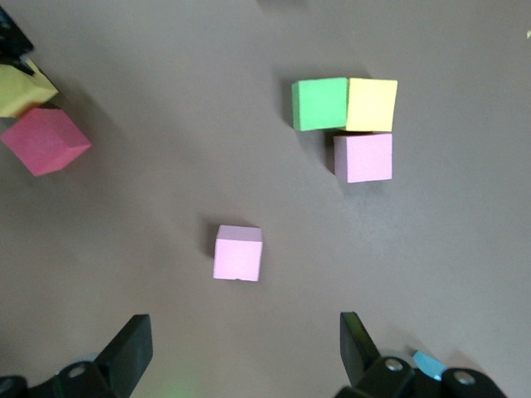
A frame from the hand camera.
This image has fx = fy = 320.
Sorting the image centre and the red block seen at x=45, y=141 by x ascending, which comes first, the object or the centre?
Options: the object | the centre
the object
If you nudge a selection box from the red block seen at x=45, y=141 to the lone pink block seen at x=237, y=253 on this image using arrow keys, do you press right or left?
Options: right | left
right
